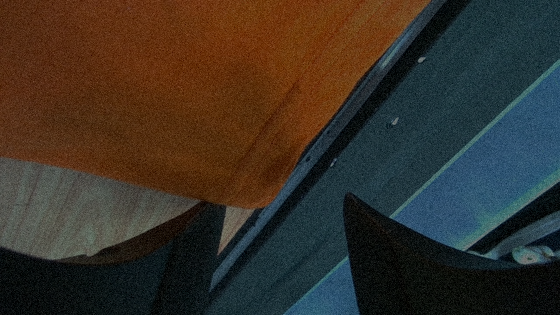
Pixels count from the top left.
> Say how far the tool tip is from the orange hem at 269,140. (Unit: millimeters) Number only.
44
